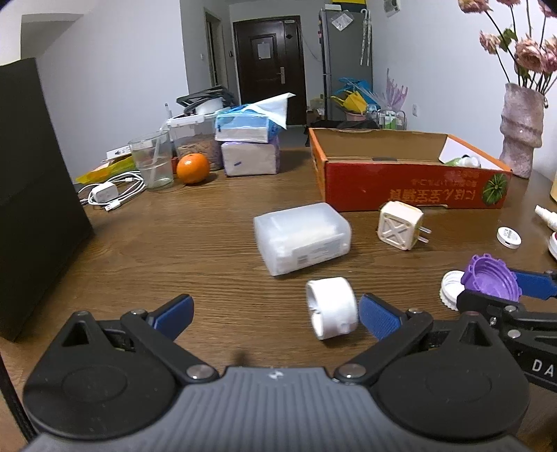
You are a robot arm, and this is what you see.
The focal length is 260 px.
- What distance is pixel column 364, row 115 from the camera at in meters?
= 2.1
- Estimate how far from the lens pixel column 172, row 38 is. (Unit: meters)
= 1.9
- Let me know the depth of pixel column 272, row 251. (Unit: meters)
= 0.2
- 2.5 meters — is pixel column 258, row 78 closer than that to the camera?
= No.
